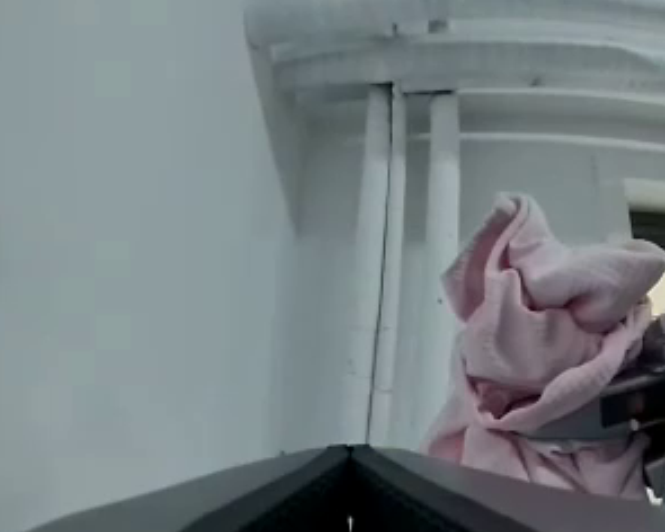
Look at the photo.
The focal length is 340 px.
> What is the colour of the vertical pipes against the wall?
The vertical pipes are white.
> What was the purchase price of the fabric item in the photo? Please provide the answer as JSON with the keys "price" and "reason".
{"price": null, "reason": "The price cannot be determined from the photo."}
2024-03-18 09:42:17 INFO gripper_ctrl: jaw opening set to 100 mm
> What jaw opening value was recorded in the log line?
100 mm
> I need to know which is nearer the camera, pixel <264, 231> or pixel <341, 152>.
pixel <264, 231>
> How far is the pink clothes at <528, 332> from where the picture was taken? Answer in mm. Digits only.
196
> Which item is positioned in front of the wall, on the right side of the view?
A pink cloth.
